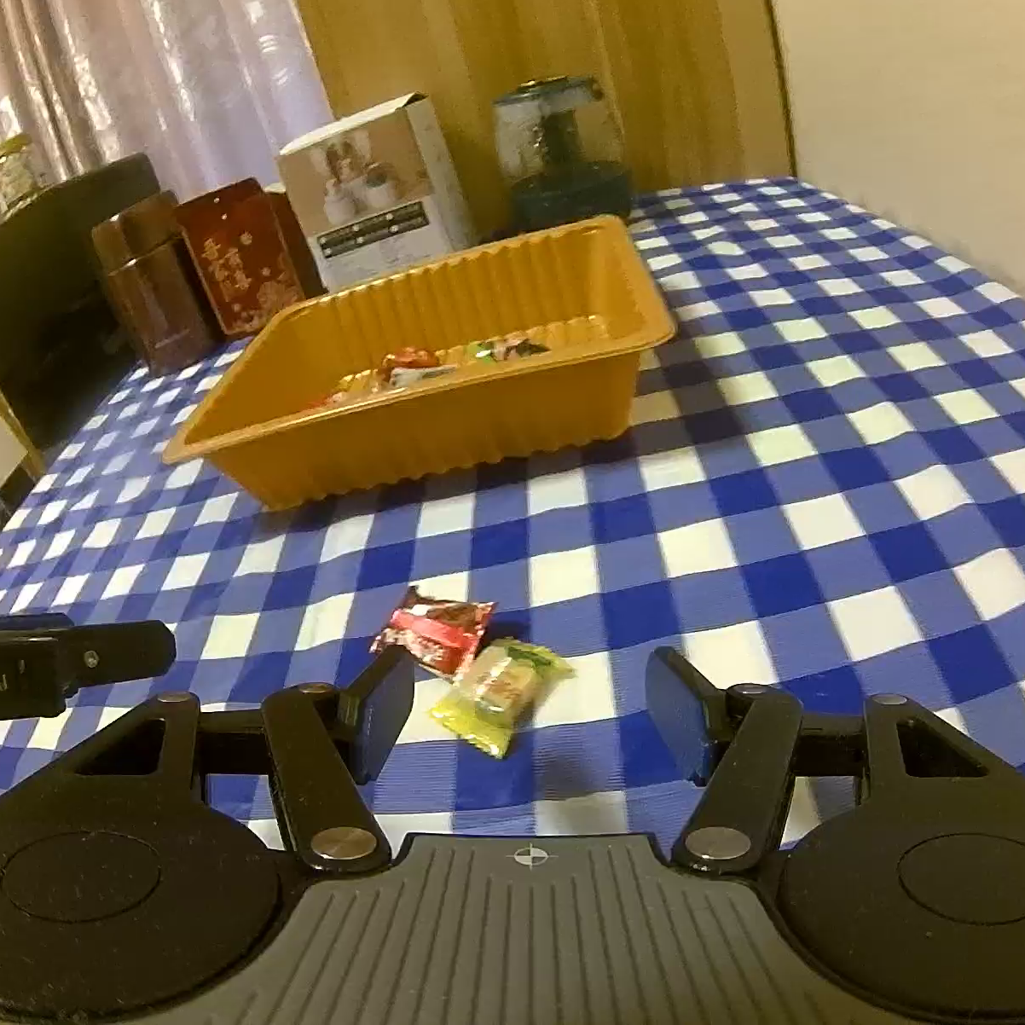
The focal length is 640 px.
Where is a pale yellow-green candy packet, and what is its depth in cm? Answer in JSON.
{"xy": [486, 703], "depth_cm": 20.8}
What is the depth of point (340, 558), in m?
0.31
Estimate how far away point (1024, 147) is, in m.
0.28
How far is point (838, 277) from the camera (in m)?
0.42
